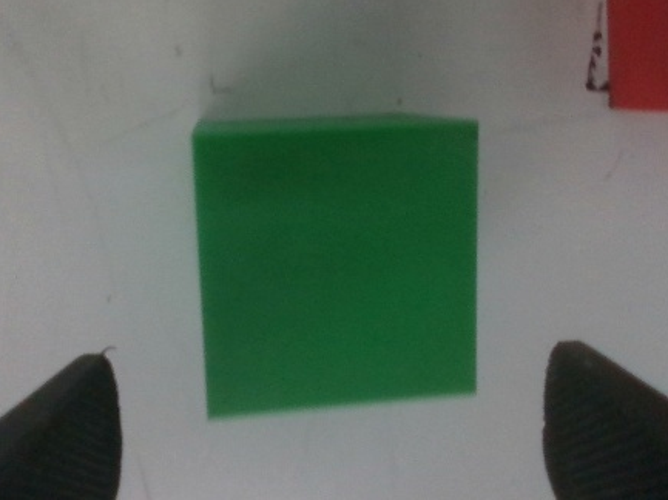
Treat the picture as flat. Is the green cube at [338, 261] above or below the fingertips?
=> above
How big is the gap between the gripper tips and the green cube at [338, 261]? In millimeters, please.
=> roughly 27 mm
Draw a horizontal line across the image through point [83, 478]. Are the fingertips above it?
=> yes
